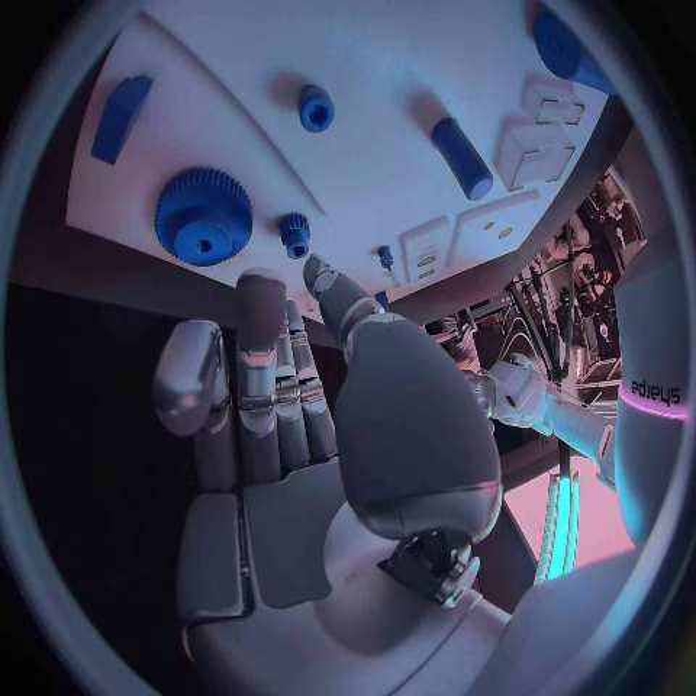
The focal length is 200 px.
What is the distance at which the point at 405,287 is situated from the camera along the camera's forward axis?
0.30 meters

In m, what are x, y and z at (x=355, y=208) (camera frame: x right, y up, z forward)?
(0.010, 0.078, 0.123)

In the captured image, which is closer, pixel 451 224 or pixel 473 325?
pixel 451 224

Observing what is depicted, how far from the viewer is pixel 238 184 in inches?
3.36

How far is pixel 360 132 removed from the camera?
0.239ft

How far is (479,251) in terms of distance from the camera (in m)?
0.23

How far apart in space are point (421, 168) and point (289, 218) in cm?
9.1

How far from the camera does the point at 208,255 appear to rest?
98 millimetres

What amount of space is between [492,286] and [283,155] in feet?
1.91

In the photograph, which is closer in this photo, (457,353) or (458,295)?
(458,295)

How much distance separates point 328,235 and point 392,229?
61mm

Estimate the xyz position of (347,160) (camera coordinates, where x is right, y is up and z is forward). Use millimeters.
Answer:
(3, 81, 86)

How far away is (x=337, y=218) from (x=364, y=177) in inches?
1.28

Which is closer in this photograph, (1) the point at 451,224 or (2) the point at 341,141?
(2) the point at 341,141

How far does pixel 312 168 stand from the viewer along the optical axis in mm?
85

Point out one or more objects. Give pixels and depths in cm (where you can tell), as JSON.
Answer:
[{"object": "blue knob", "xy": [313, 106]}, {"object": "blue cylinder", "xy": [463, 158], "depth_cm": 6.6}, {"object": "board", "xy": [377, 87]}, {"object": "small blue gear", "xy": [296, 226], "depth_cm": 12.0}, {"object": "blue block", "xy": [119, 118]}]

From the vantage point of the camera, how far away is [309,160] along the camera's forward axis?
80mm

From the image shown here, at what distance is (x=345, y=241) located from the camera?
6.53 inches
